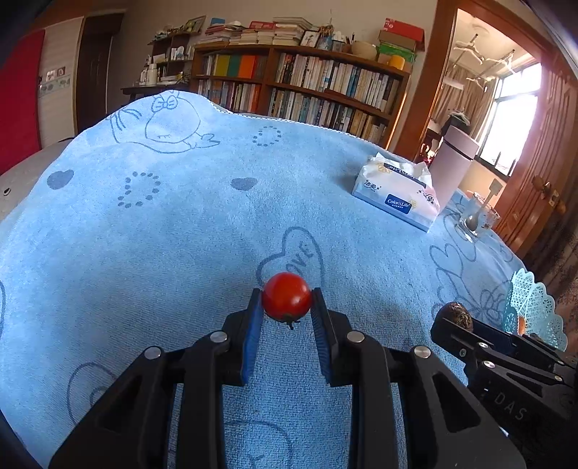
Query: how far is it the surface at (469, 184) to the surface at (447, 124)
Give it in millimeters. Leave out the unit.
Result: 1329
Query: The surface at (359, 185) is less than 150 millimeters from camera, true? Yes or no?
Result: no
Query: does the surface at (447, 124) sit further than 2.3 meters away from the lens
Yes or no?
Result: yes
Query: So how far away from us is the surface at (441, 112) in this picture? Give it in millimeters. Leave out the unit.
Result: 3271
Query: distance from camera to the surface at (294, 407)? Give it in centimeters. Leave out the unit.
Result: 10.4
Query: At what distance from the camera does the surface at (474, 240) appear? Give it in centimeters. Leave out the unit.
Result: 29.8
